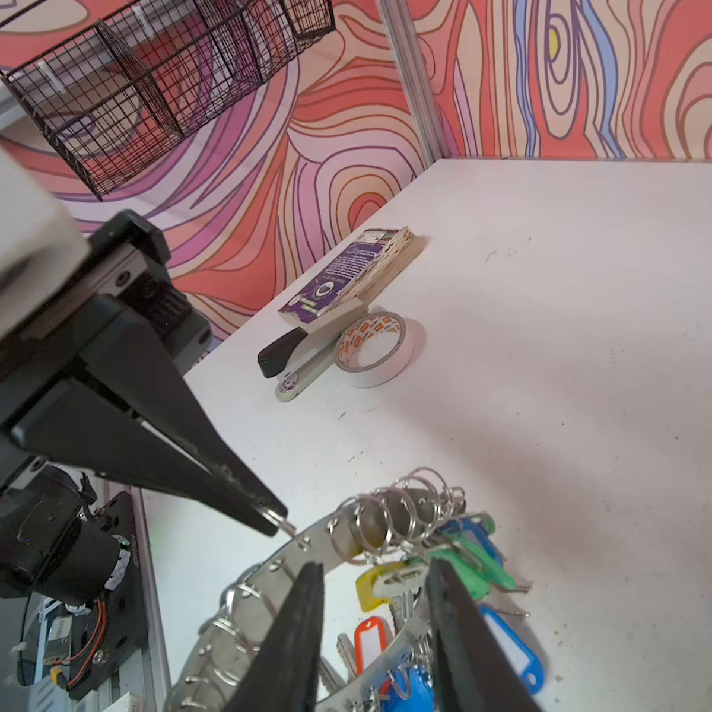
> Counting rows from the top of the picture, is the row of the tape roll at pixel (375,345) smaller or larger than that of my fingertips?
Smaller.
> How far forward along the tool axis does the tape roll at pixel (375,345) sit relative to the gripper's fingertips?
Approximately 35.9 cm.
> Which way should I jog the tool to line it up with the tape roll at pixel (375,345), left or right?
Right.
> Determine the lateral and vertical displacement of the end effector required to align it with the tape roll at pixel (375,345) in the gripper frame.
1.1 cm right and 11.4 cm down.
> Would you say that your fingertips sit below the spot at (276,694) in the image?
No.
